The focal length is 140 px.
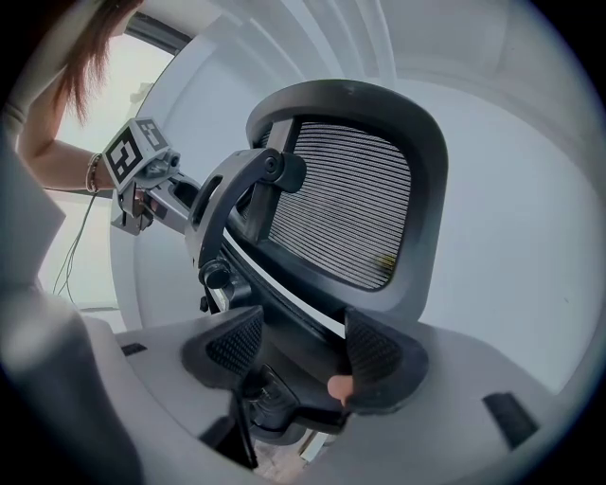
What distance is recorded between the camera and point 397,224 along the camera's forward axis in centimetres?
9.4

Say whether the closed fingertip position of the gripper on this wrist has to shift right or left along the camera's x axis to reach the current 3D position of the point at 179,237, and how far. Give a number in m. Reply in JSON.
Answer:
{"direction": "left", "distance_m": 0.622}

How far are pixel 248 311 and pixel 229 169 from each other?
10.8 centimetres

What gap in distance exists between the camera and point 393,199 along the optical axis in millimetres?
94

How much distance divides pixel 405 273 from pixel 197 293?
39.36 inches

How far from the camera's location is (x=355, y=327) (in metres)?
0.073

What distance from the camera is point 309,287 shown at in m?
0.098

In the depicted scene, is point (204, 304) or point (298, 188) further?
point (204, 304)

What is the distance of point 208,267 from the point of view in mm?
97

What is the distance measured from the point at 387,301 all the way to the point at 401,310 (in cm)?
1.6

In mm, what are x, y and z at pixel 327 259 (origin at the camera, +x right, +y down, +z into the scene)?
(18, 14, 107)

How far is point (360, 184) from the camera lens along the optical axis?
0.101 metres

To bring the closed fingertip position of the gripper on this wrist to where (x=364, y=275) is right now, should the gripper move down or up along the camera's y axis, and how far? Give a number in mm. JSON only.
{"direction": "up", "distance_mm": 27}

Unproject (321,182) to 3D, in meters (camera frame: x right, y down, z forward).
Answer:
(0.014, -0.047, 0.110)

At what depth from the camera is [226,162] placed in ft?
0.361

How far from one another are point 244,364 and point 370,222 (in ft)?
0.411

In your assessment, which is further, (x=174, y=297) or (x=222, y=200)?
(x=174, y=297)

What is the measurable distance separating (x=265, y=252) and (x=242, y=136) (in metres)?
0.833

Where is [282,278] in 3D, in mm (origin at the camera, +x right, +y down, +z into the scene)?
(-16, 29, 105)

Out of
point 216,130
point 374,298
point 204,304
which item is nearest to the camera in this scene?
point 374,298

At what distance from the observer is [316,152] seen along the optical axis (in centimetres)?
10.9

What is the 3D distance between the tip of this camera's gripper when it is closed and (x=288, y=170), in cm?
10.9

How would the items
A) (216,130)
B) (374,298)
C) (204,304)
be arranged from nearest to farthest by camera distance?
1. (374,298)
2. (216,130)
3. (204,304)

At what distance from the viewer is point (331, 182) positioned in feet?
0.351

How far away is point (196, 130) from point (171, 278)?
0.775 metres

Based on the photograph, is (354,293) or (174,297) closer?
(354,293)

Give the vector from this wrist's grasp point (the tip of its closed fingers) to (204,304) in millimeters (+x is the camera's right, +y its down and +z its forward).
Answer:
(-603, 345, 633)
